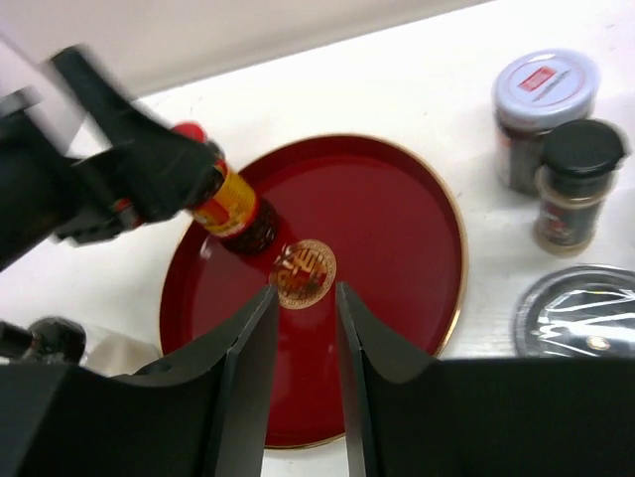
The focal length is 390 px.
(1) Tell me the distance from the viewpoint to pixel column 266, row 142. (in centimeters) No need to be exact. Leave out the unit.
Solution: 49
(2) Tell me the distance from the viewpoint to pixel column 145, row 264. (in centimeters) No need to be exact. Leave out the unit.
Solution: 48
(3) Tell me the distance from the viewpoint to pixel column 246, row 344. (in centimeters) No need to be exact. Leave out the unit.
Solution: 9
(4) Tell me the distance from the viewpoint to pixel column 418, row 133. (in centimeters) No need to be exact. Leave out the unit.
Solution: 40
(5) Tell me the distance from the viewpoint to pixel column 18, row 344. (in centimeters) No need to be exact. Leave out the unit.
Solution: 29
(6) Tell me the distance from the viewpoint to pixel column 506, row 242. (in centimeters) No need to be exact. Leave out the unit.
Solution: 31
